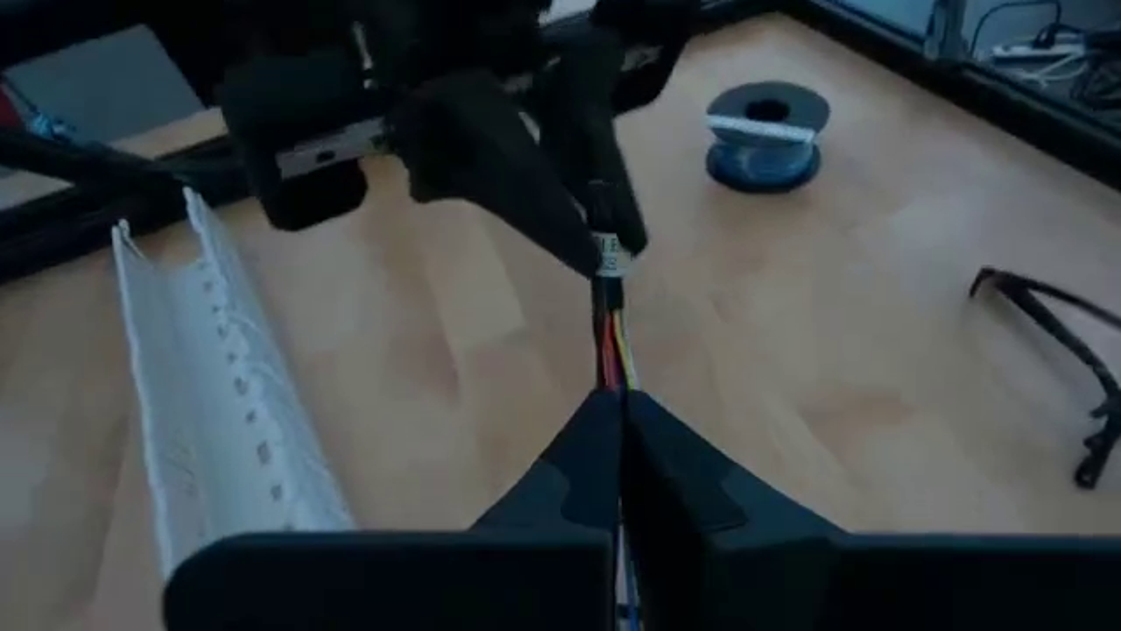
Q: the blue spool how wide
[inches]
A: About 2.1 inches.
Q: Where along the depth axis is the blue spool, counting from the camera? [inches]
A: About 13.1 inches.
